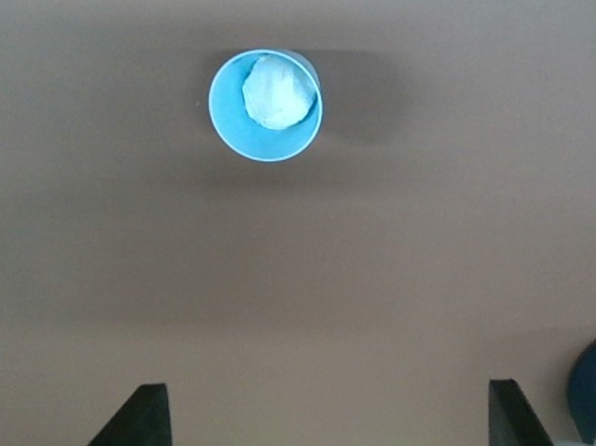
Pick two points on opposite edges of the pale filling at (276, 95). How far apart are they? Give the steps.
Real size ≈ 5.8 cm
Endpoints: (262, 125), (295, 59)
Apparent size = √((295 − 262)² + (125 − 59)²) = 74 px
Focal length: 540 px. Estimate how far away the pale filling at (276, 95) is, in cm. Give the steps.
Distance from the camera = focal length × real size ÷ apparent size = 540 × 5.8 ÷ 74 = 42.3 cm
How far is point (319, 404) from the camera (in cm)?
56.2
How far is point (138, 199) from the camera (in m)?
0.479
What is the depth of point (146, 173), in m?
0.470
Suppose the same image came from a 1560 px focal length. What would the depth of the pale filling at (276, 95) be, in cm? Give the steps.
Distance from the camera = focal length × real size ÷ apparent size = 1560 × 5.8 ÷ 74 = 122.3 cm
